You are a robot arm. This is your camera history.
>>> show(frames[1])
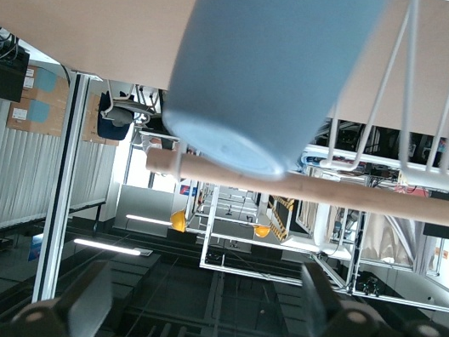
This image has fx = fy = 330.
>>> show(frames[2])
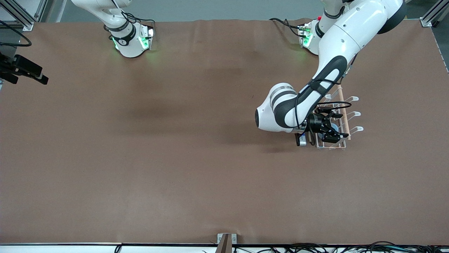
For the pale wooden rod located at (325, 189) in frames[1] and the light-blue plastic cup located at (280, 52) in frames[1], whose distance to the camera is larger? The pale wooden rod
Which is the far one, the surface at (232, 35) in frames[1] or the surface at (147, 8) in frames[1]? The surface at (147, 8) in frames[1]
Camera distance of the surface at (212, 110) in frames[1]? Approximately 11.5 centimetres
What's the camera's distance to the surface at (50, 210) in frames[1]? Approximately 86.6 centimetres
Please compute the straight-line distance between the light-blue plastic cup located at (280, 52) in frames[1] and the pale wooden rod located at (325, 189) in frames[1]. Approximately 9.0 centimetres
